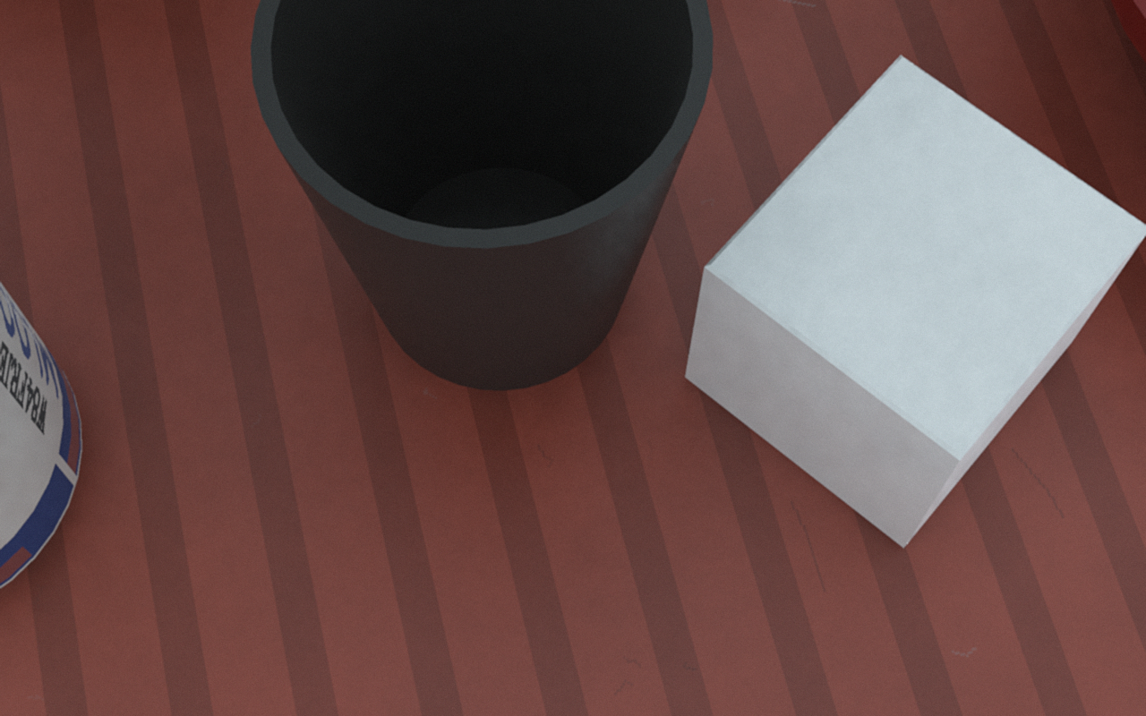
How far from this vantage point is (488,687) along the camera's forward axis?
29.8cm

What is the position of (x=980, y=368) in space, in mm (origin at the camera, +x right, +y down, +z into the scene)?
(64, 2, 270)

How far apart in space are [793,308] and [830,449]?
0.115ft

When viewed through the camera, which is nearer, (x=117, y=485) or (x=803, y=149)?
(x=117, y=485)

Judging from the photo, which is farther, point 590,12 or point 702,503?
point 702,503

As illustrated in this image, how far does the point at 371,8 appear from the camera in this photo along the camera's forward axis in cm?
28.3

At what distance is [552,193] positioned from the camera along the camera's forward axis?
332 mm

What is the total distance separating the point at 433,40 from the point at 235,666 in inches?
4.53

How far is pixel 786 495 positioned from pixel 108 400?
12.7 cm

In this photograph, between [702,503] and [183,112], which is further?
[183,112]

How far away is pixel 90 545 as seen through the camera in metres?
0.308

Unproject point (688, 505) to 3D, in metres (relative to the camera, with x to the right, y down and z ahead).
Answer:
(0.021, 0.027, 0.311)

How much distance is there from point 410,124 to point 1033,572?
5.47 inches

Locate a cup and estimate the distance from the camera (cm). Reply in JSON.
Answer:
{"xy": [486, 159], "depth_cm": 33.1}

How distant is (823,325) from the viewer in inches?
10.73

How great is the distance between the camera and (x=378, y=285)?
10.94 inches

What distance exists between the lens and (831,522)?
0.310 m

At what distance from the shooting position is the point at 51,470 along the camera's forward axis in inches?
11.53
